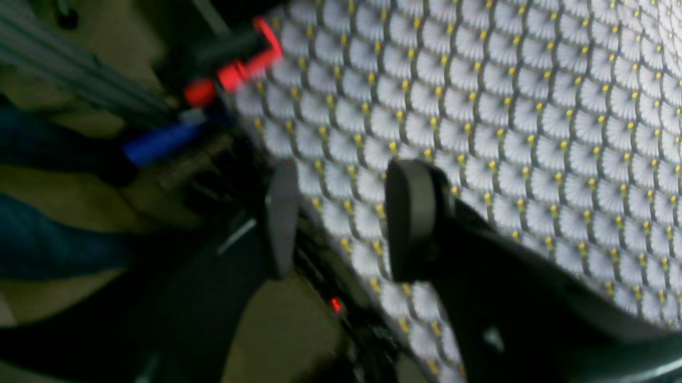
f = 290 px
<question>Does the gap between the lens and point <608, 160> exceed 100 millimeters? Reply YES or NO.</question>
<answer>YES</answer>
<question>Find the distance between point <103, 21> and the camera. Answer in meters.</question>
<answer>approximately 1.035 meters</answer>
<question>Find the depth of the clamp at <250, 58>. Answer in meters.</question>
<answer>approximately 0.225 meters</answer>
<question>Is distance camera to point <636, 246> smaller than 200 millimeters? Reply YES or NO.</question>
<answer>NO</answer>
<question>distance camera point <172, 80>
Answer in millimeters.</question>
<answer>approximately 194 millimeters</answer>
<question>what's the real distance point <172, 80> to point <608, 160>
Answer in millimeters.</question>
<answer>approximately 352 millimeters</answer>
